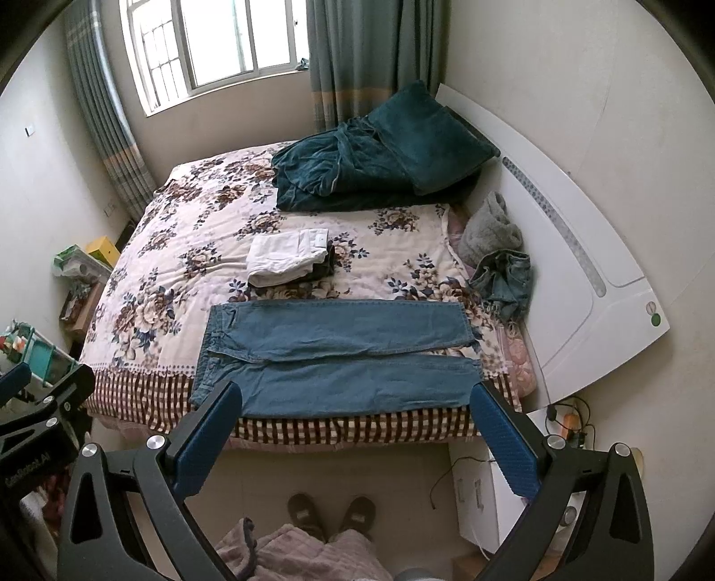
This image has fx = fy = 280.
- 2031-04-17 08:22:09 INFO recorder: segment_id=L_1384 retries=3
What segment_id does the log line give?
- The segment_id is L_1384.
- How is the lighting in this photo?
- Daylight, with a bright, washed-out window
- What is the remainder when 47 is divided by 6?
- The remainder is 5, because 6 times 7 is 42 and 47 minus 42 is 5.
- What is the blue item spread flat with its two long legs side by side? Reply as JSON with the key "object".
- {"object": "pair of jeans"}
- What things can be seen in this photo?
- There is a bed with a floral cover, a pair of jeans, folded white cloth, a dark teal pillow and bedding, curtains, a window, a white headboard, a white cabinet, a person's feet and black gripper arms.
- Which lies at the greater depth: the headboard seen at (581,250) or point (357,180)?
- point (357,180)
